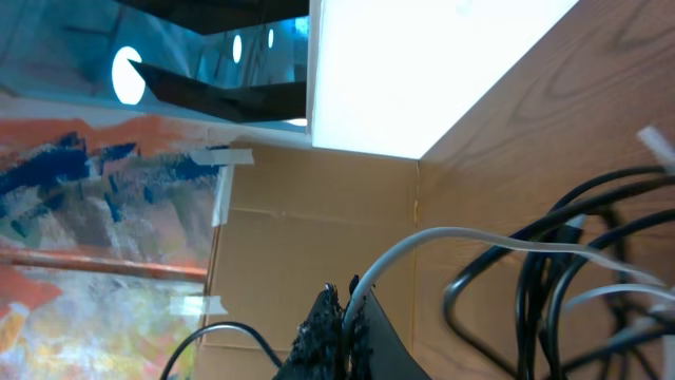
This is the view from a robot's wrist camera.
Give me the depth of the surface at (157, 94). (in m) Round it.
About 1.01 m

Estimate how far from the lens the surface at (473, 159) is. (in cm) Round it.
About 73 cm

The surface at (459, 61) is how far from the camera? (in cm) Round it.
About 63 cm

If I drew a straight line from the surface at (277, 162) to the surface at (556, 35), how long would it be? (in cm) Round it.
About 78 cm

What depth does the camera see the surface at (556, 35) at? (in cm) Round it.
About 50 cm

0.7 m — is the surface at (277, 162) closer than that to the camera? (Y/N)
N

